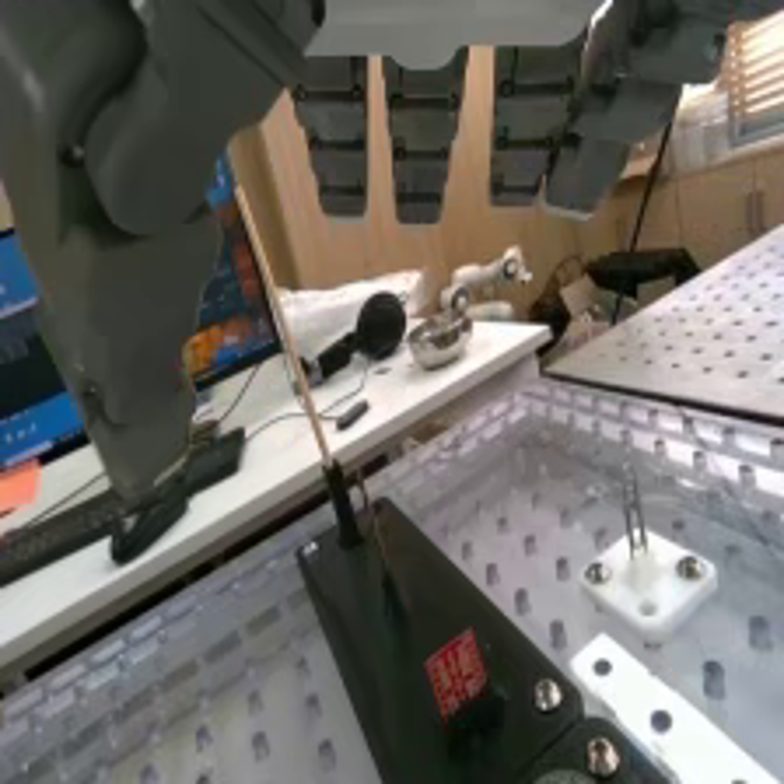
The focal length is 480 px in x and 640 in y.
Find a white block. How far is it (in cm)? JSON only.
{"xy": [652, 600], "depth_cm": 18.7}
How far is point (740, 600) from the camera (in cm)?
18.1
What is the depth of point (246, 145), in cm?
256.4
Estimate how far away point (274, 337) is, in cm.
97.1
